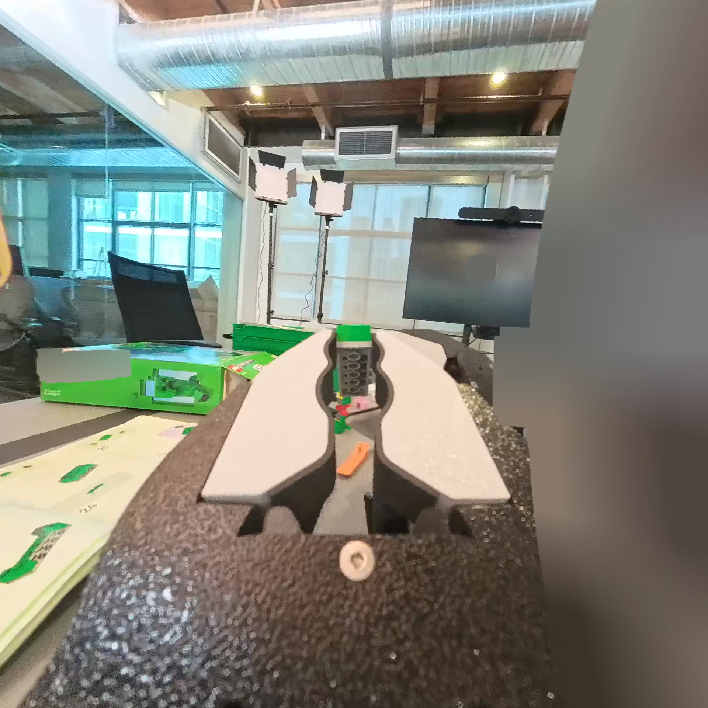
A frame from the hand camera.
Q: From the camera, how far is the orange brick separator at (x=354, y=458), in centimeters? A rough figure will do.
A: 34 cm
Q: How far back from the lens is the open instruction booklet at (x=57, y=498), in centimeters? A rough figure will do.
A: 23 cm
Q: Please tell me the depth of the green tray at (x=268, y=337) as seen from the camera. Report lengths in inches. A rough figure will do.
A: 26 in
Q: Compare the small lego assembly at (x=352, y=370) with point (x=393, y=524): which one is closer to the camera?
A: the small lego assembly at (x=352, y=370)
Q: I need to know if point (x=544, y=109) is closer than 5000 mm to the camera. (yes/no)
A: yes
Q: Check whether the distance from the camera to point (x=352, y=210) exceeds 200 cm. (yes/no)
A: yes
